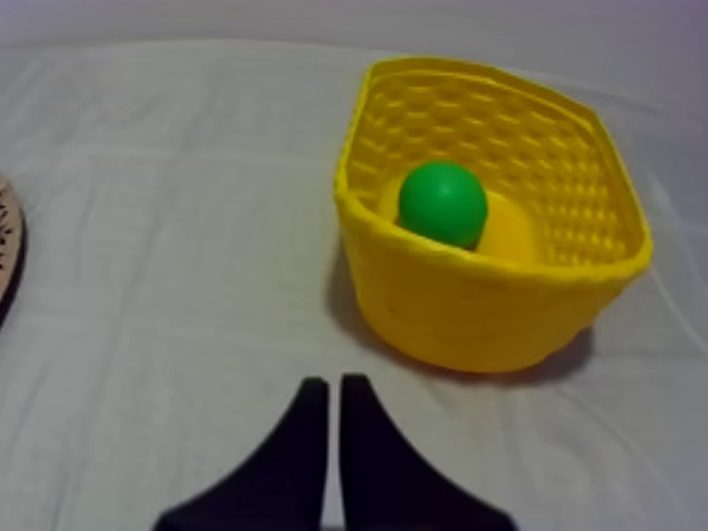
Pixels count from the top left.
- What's the z-distance of point column 139, row 504 from the camera, in centimeters?
= 23.6
- Under 60cm from the camera, point column 175, row 151?
= yes
- What's the range from the camera to the green pear @ column 444, row 202, in centimeters?
= 32.7
